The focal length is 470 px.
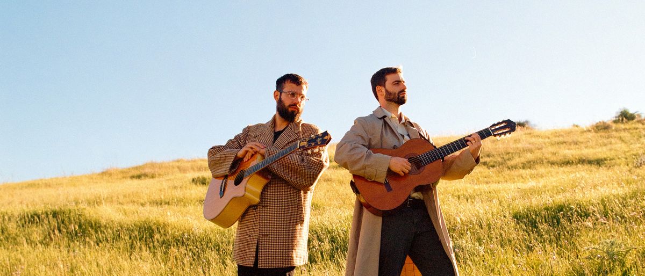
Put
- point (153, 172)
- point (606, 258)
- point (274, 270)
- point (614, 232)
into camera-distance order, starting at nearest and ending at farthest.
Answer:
point (274, 270) < point (606, 258) < point (614, 232) < point (153, 172)

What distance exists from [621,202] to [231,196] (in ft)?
22.9

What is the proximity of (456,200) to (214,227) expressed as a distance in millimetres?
5161

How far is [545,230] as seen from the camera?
24.1 ft

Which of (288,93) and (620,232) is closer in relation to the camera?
(288,93)

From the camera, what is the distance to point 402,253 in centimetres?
359

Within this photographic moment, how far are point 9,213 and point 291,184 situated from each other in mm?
10543

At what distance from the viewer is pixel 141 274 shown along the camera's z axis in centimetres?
729

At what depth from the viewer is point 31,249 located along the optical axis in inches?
357

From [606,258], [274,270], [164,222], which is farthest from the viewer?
[164,222]

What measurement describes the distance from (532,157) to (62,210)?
1543cm

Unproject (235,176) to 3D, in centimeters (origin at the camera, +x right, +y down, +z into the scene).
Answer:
(-82, 37, 451)

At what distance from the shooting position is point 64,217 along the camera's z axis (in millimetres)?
10883

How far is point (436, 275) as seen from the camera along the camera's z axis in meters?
3.64

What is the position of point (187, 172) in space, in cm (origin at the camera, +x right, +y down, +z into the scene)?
(-663, 171, 2339)

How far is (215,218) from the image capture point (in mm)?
4414

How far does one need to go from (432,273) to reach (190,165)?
954 inches

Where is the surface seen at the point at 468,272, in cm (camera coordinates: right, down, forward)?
(175, 161, 568)

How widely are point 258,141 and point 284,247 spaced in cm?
109

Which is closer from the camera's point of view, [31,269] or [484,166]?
[31,269]

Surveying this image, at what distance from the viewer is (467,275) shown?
18.4 ft

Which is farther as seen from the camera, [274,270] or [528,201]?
[528,201]

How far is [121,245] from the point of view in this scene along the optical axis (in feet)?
29.6
